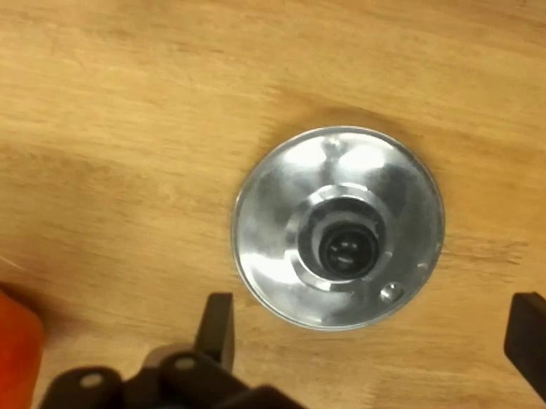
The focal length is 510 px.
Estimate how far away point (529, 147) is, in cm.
23.2
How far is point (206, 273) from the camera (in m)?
0.247
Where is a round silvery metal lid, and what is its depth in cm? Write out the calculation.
Pixel: (338, 226)
Edges: (262, 303), (412, 154)
Span in the image = sqrt((412 - 262)^2 + (303 - 154)^2) = 211 px
Physical span ≈ 9.5 cm
Depth = focal length * physical span / span in the image = 510 * 9.5 / 211 = 23.0 cm
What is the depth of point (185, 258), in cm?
24.4
